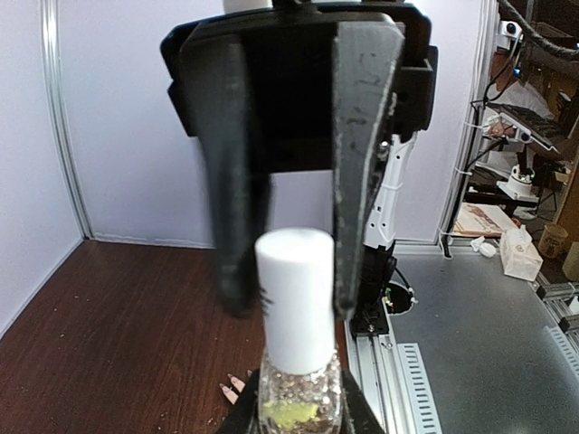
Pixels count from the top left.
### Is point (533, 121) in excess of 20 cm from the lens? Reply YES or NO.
YES

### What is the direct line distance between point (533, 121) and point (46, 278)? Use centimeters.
About 121.8 cm, straight-line.

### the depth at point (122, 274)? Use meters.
The depth is 0.620 m.

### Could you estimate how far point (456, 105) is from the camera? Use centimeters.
58.6 cm.

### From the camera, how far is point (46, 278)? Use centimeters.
Around 57.9 cm.

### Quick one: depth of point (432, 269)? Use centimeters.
67.0 cm from the camera.

